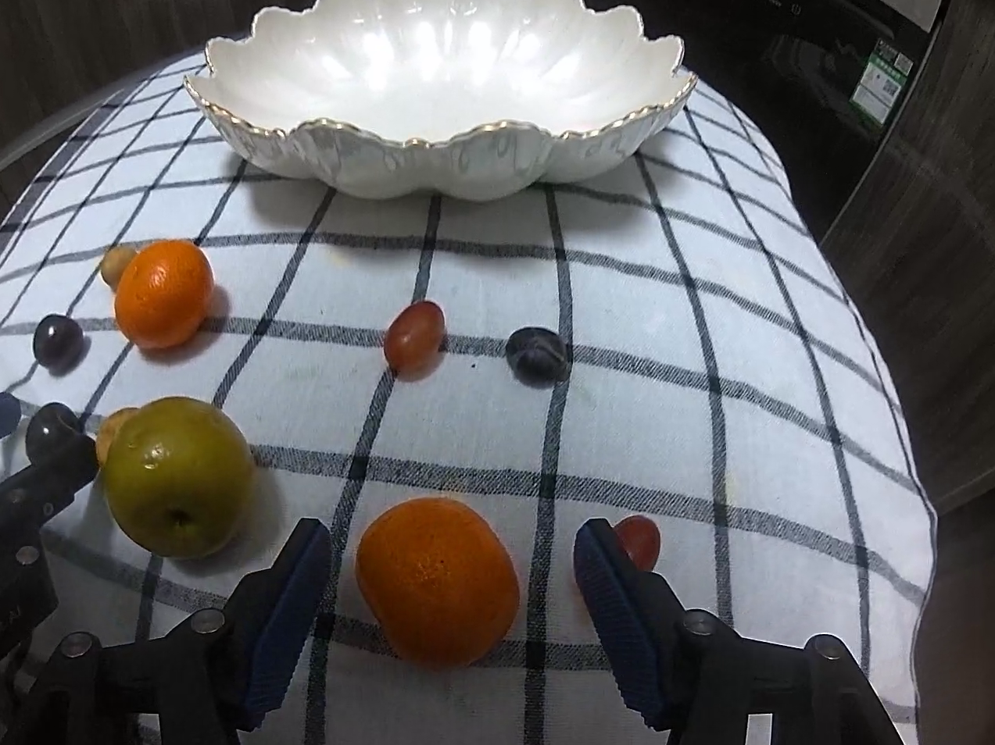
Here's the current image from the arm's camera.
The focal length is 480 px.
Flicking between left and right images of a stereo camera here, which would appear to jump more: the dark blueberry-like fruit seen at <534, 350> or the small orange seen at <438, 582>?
the small orange
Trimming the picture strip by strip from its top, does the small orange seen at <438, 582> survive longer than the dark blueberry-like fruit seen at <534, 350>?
yes
